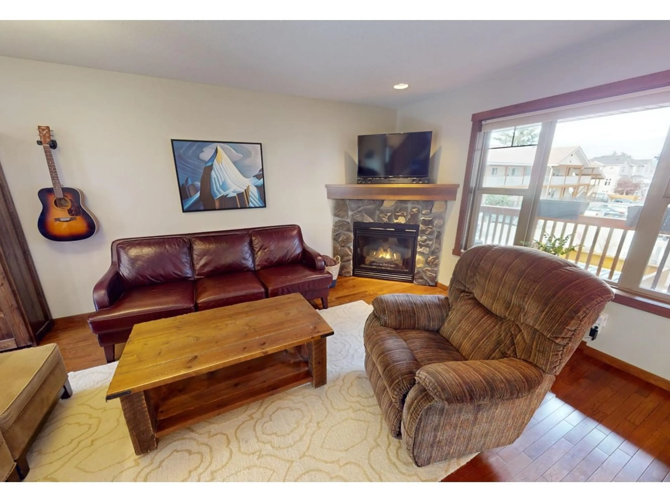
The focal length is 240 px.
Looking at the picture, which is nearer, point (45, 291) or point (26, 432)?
point (26, 432)

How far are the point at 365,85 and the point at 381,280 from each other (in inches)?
92.4

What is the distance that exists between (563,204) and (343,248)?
91.4 inches

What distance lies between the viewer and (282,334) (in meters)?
1.43

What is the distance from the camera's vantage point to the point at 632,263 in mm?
1833

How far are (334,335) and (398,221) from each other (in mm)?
1822

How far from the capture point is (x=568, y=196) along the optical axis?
2167 mm

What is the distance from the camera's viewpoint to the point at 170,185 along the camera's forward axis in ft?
8.19

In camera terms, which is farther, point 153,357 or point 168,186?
point 168,186

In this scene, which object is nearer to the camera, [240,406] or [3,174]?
[240,406]

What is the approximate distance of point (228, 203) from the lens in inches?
109

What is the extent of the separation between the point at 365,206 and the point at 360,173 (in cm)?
44

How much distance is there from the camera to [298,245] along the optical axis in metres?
2.90

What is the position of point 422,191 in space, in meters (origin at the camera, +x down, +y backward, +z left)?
(-0.71, -2.96, -1.03)

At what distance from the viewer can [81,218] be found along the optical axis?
7.04 feet

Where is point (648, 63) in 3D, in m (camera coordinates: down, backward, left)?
(-1.17, -1.60, -1.94)

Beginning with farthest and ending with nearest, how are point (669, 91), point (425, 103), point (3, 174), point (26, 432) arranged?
point (425, 103), point (3, 174), point (669, 91), point (26, 432)

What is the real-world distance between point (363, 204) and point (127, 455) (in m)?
3.09

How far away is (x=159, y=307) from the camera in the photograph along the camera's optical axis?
1.88 m

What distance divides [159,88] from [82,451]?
2.82 m

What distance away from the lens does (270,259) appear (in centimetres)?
273

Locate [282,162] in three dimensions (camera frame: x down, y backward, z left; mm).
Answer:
(-1082, -2960, 664)

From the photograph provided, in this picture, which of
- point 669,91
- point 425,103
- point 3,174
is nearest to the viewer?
point 669,91
